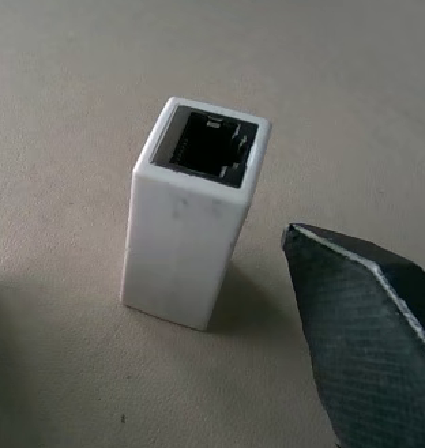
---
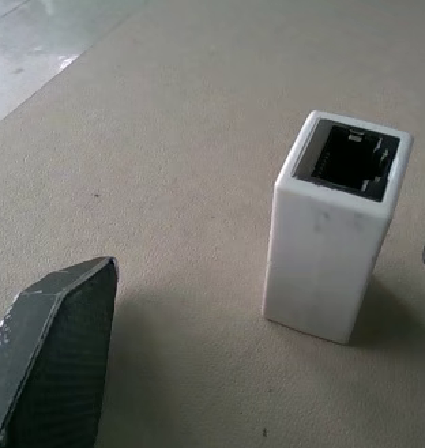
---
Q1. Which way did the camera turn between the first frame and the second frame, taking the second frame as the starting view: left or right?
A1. Right.

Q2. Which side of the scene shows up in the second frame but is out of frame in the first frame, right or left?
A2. Left.

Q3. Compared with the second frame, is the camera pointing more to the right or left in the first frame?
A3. Right.

